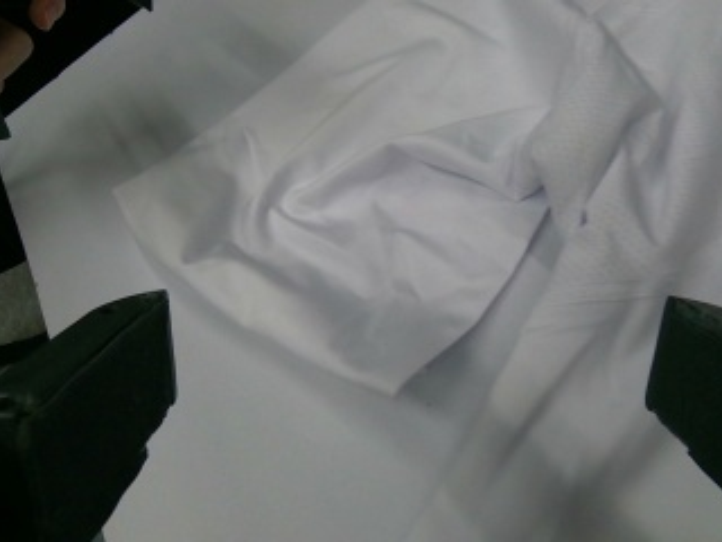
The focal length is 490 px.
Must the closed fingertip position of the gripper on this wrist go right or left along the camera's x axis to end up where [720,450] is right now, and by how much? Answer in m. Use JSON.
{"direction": "right", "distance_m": 0.048}

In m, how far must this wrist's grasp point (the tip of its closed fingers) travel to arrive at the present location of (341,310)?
0.090

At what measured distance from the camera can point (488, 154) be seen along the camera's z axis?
0.659 feet

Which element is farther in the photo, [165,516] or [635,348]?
[165,516]

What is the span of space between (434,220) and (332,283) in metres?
0.050

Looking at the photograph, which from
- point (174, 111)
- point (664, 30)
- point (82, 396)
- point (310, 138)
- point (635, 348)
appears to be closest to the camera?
point (82, 396)

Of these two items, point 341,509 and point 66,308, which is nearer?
point 341,509

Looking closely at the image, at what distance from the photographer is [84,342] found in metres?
0.070

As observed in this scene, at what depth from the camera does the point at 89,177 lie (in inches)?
12.39

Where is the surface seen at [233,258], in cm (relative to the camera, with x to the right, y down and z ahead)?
(-6.0, -0.6, 23.3)

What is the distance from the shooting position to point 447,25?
0.259 m

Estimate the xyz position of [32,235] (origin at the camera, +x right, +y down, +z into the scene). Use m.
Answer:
(-0.207, -0.022, 0.307)

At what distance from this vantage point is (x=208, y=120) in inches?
11.67

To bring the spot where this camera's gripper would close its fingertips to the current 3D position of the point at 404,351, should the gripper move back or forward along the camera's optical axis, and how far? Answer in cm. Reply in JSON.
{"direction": "forward", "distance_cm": 7.0}

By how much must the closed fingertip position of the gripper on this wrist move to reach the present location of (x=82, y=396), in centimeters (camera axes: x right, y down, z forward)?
(-4.4, 1.0, -5.0)

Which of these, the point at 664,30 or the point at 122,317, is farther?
the point at 664,30

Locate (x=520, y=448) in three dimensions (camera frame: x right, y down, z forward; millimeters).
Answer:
(50, 56, 154)

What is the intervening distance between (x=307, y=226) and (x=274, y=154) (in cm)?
5.7

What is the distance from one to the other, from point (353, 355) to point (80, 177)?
24.1 centimetres

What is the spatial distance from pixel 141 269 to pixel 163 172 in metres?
0.065

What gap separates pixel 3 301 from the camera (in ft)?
4.436

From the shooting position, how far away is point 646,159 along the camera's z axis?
0.169 meters

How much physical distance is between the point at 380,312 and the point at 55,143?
0.297 metres

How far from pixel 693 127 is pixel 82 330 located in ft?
0.646

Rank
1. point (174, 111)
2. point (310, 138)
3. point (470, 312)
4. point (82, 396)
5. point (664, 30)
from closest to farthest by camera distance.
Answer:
1. point (82, 396)
2. point (470, 312)
3. point (664, 30)
4. point (310, 138)
5. point (174, 111)

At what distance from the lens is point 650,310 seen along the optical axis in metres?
0.154

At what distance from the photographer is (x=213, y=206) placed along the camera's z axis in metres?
0.259
